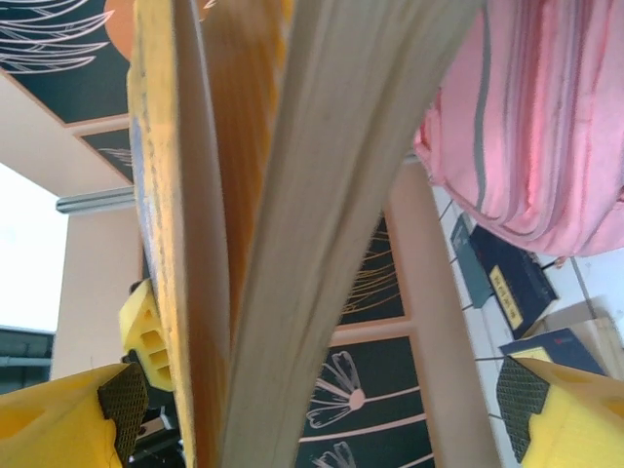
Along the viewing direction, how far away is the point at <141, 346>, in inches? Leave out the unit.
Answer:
8.3
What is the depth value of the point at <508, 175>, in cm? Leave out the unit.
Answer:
30.1
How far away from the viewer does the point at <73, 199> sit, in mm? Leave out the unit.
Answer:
1015
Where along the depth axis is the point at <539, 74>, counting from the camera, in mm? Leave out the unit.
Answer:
225
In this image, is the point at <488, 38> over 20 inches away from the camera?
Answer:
no
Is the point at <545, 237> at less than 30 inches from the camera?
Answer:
yes
